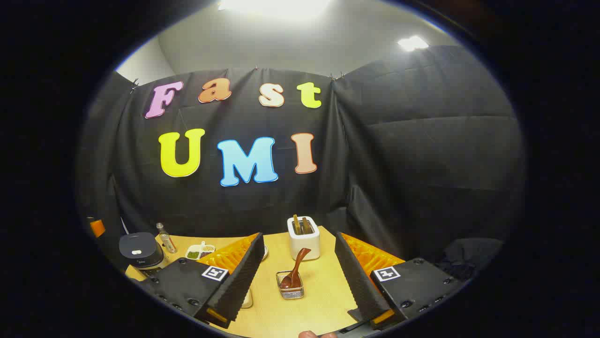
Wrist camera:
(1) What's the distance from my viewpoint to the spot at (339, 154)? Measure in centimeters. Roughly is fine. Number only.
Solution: 119
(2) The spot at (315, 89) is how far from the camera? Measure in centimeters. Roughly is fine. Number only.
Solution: 119
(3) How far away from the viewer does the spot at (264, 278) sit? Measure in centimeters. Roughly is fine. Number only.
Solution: 44
